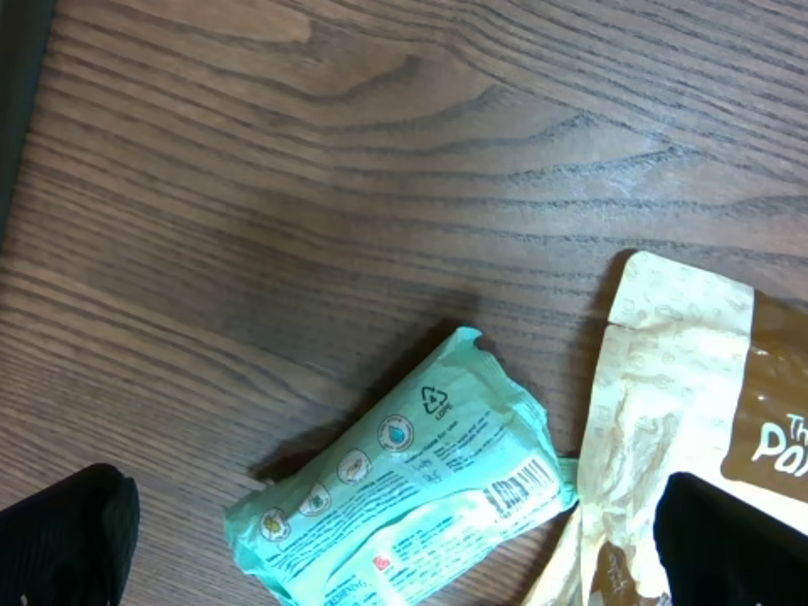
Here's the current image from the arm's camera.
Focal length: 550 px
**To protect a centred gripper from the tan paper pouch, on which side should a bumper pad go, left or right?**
Right

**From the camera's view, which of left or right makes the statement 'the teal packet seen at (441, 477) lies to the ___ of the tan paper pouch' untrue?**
Right

